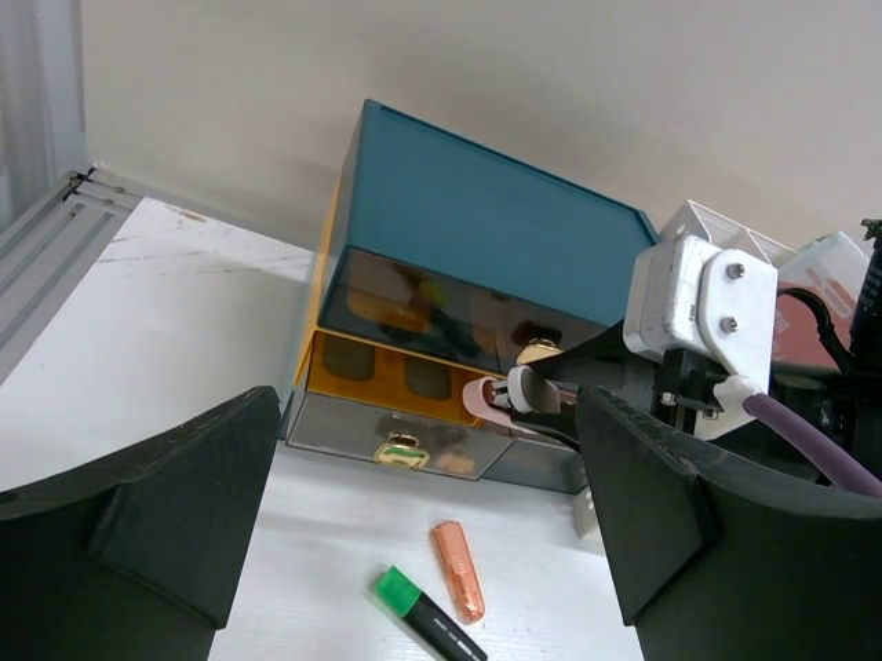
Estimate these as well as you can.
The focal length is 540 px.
Prompt: Distance the end effector must still advance to draw even with the small copper-orange tube?
Response: Around 0.083 m forward.

Prompt: what sideways move puts the gripper in line with the small copper-orange tube?
Response: Should be 0.009 m right.

Prompt: In the direction the gripper is pointing, how far off is the green cap?
Response: Approx. 0.032 m.

Prompt: How far to the left or right of where the gripper is pointing is the green cap?
Response: 0.035 m left, more or less.

